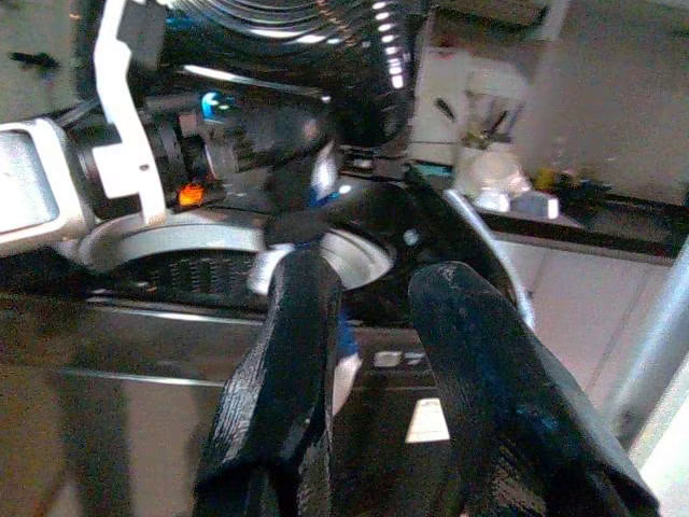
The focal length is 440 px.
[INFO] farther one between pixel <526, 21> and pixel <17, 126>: pixel <526, 21>
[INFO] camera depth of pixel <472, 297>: 3.2 in
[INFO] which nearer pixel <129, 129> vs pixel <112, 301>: pixel <129, 129>
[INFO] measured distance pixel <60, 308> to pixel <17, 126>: 5.6 in
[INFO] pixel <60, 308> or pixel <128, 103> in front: pixel <128, 103>
